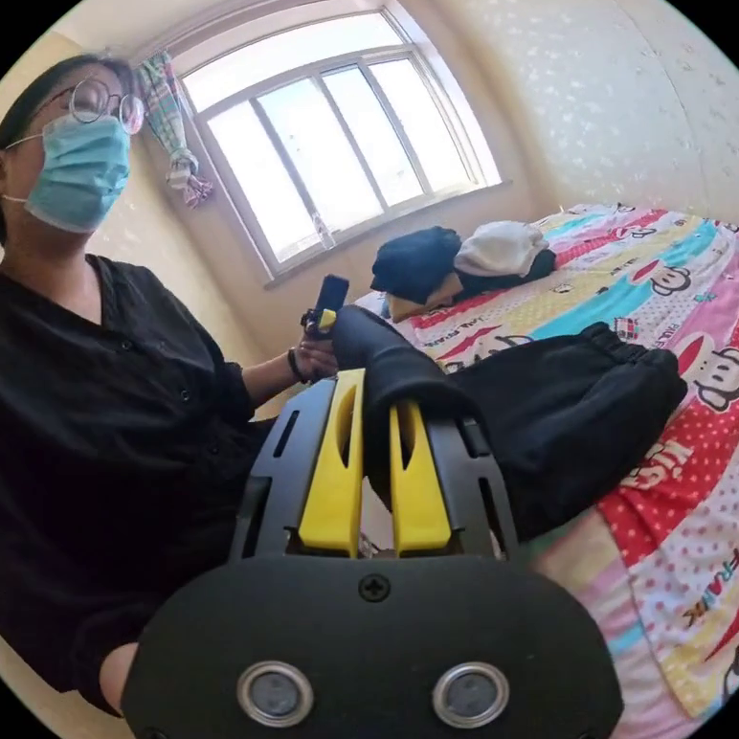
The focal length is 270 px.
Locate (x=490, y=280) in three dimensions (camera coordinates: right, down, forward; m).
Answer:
(0.389, -0.288, 0.791)

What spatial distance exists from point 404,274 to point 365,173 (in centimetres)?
134.8

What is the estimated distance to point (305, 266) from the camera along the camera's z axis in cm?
174.6

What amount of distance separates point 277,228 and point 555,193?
208.0cm

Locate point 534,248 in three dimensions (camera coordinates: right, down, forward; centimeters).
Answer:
(53.6, -40.0, 73.0)

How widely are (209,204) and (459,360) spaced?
181.1cm

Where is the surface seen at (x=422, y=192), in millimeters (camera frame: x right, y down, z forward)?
(395, -1340, 1768)

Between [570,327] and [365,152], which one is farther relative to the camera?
[365,152]

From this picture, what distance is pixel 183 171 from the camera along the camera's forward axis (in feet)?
3.662

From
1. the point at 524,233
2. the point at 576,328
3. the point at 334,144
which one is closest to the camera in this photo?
the point at 576,328

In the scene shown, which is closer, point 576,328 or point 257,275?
point 576,328

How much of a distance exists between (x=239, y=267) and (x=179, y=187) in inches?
26.75

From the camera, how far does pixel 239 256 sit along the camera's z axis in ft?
5.206

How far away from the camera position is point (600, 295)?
508 mm

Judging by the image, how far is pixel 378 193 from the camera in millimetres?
1695

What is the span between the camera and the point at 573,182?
1.277 meters

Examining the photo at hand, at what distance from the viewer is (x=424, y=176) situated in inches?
67.14

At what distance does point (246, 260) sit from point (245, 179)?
588mm

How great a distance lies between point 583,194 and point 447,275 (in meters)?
1.596

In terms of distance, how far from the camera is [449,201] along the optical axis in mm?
1669

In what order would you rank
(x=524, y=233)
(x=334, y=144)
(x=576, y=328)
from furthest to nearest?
(x=334, y=144), (x=524, y=233), (x=576, y=328)

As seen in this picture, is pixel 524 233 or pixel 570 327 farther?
pixel 524 233

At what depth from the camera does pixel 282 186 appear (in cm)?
155.4
